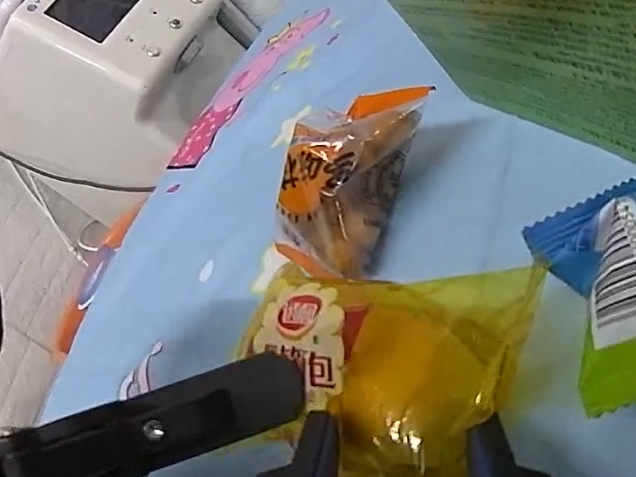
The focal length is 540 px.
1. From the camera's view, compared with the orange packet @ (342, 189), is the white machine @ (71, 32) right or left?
left
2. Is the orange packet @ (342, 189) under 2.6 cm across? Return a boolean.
false
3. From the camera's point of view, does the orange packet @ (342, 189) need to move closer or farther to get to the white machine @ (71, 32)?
farther
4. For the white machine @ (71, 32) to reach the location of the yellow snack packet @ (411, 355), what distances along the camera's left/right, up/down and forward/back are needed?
39.5 cm right; 32.5 cm down; 39.0 cm back
